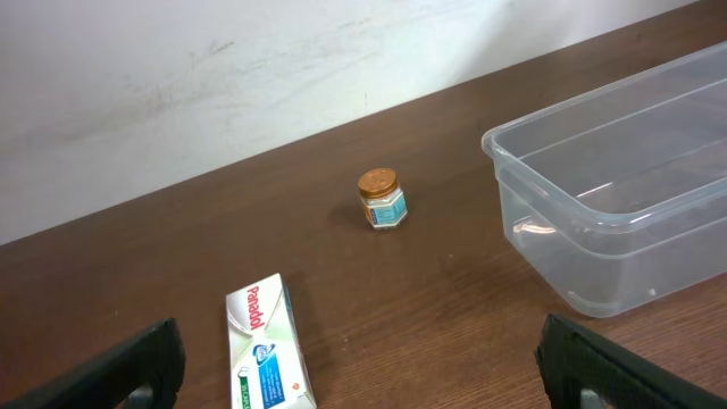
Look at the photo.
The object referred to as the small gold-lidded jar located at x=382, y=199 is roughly 0.062 metres long.
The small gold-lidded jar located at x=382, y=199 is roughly 0.042 metres across.
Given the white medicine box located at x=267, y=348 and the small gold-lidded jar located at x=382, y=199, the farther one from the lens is the small gold-lidded jar.
